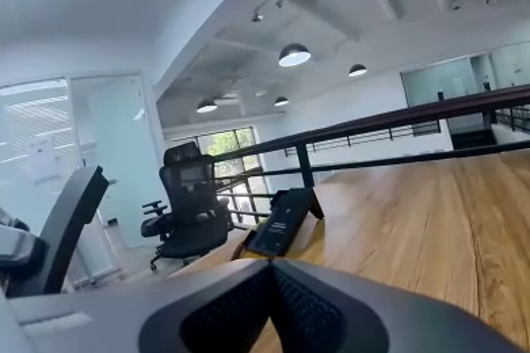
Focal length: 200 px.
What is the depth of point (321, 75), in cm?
607.0
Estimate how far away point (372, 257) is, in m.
0.323
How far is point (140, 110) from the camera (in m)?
2.490
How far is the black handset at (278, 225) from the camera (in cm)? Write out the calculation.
Real size ≈ 19.4 cm
Endpoints: (252, 250), (313, 193)
Size in the image = √((313 - 252)² + (250 - 193)²) = 83 px
Distance = focal length × real size / size in the image = 200 × 19.4 / 83 = 46.7 cm
